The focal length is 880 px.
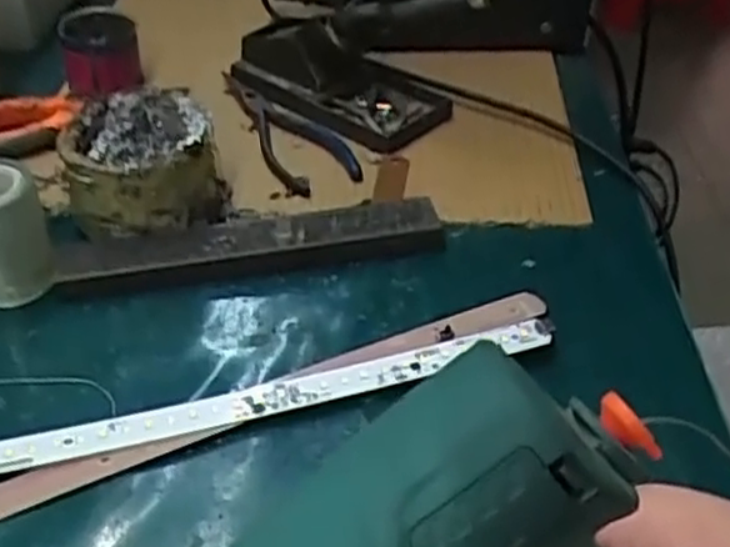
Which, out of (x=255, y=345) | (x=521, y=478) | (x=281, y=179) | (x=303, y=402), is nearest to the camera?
(x=521, y=478)

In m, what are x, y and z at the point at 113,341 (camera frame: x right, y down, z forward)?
(-0.128, 0.035, 0.441)

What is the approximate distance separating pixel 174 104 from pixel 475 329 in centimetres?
23.1

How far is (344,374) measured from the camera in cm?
41.2

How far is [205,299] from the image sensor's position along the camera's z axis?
0.475m

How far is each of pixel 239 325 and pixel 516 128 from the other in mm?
249

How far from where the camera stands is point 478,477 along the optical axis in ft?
0.526

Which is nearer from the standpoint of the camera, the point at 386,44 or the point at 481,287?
the point at 481,287

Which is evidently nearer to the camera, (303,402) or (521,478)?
(521,478)

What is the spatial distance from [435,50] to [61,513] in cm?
47.8

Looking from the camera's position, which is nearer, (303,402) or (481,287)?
(303,402)

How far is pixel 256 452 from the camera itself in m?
0.385

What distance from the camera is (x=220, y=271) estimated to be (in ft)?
1.568

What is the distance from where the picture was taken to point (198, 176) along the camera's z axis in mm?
491

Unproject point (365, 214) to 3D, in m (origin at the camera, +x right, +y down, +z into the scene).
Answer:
(0.000, -0.033, 0.495)

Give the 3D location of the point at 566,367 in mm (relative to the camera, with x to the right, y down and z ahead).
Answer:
(96, 45, 423)

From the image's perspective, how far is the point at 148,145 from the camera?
492 millimetres

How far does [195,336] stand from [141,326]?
0.031 meters

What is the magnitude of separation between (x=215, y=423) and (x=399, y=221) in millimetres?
164

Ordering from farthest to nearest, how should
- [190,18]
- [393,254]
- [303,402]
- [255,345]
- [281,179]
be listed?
[190,18] > [281,179] > [393,254] > [255,345] > [303,402]

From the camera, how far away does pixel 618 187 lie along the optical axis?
21.76 inches

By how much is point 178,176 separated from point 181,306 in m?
0.071

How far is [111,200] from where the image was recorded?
1.560ft
